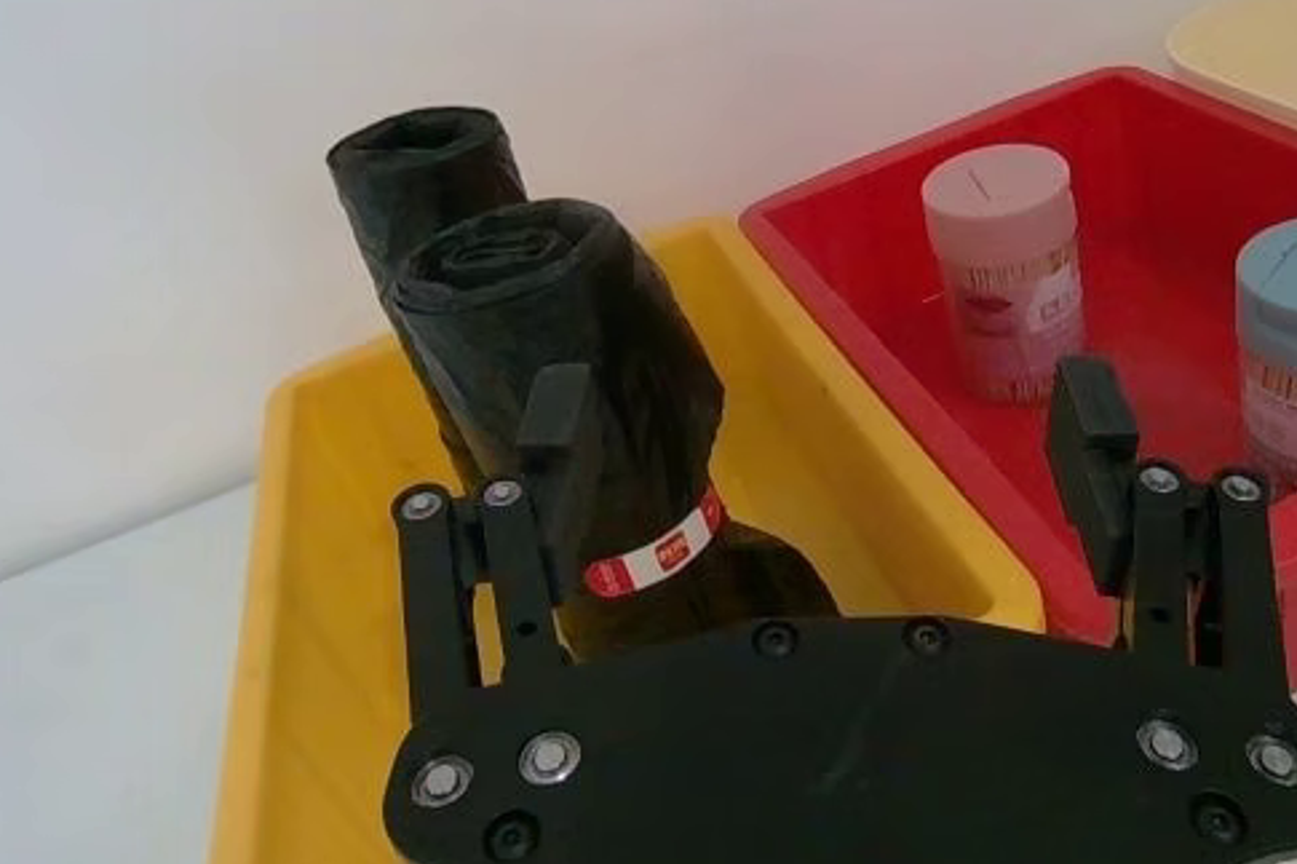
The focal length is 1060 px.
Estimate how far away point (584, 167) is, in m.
0.441
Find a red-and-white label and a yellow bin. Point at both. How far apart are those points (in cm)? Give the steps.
Red-and-white label: pixel (653, 563), depth ≈ 23.2 cm
Yellow bin: pixel (929, 557), depth ≈ 27.1 cm
Offset across the image ≈ 6.6 cm
Depth offset = 27.1 - 23.2 = 3.9 cm
Distance = √(offset across the image² + depth offset²) = √(6.6² + 3.9²) = 7.7 cm
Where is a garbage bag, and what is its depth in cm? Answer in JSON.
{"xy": [517, 290], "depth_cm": 19.4}
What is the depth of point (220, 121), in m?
0.391
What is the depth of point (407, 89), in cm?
40.6
